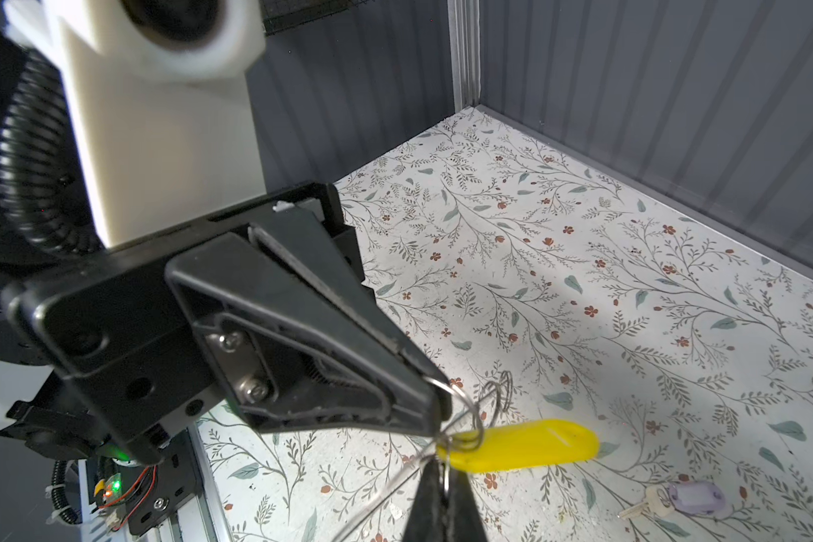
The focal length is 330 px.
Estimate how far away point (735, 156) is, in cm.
47.0
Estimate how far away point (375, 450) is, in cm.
37.2
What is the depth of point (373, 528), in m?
0.332
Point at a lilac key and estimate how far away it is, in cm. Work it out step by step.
Location: (696, 497)
Edge pixels: (670, 497), (724, 497)
Size in the image = 724 − 670 = 54 px
True size ≈ 4.9 cm
Distance from the camera = focal length × true size / size in the image = 330 × 4.9 / 54 = 29.9 cm
